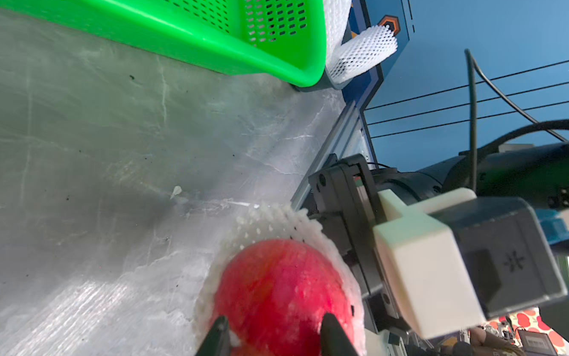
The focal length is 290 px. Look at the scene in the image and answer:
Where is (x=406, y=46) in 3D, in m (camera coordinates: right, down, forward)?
(0.251, -0.254, 0.587)

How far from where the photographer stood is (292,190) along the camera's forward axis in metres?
0.410

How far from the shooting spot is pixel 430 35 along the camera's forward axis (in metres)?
0.560

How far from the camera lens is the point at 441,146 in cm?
67.1

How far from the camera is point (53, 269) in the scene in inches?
6.68

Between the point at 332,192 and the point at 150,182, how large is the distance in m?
0.145

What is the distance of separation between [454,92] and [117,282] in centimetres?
65.8

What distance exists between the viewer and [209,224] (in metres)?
0.275

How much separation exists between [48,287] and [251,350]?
151 mm

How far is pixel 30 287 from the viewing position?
0.160 m

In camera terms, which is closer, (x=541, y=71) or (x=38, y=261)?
(x=38, y=261)

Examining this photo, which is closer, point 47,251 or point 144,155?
point 47,251

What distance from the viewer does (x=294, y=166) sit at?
16.49 inches

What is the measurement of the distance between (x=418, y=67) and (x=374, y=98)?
109 mm

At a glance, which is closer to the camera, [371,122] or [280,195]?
[280,195]

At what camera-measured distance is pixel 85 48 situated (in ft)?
0.630

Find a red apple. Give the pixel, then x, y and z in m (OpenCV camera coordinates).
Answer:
(276, 288), at (-0.003, 0.033, 0.094)

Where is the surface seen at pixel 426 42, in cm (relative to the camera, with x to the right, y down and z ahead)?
(28.2, -25.3, 57.0)
